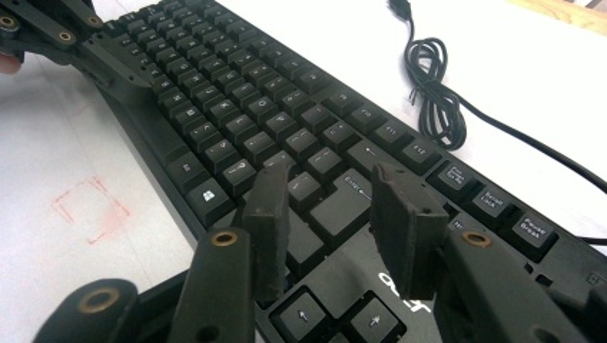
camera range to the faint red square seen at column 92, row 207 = 174 mm
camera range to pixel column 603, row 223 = 162 mm
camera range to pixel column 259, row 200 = 78 mm
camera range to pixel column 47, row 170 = 192 mm
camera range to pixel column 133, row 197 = 178 mm
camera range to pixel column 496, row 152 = 192 mm
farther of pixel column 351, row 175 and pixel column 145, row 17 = pixel column 145, row 17
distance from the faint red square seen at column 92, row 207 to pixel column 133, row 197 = 23 mm
